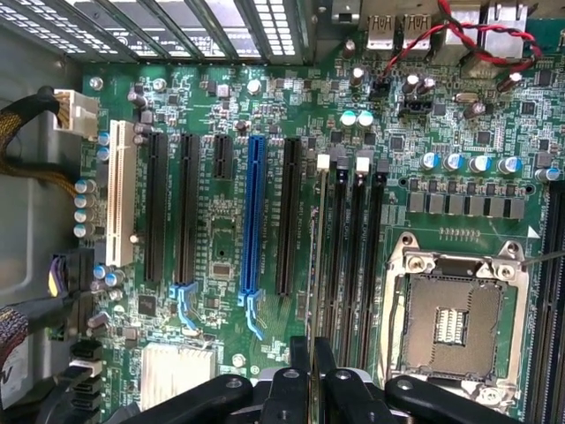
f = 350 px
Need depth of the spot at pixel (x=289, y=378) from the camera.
Around 9.8 cm.
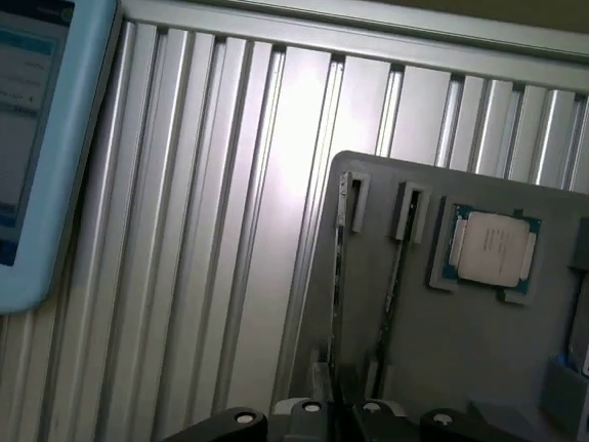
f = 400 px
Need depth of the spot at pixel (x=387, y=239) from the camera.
Around 25.9 cm.
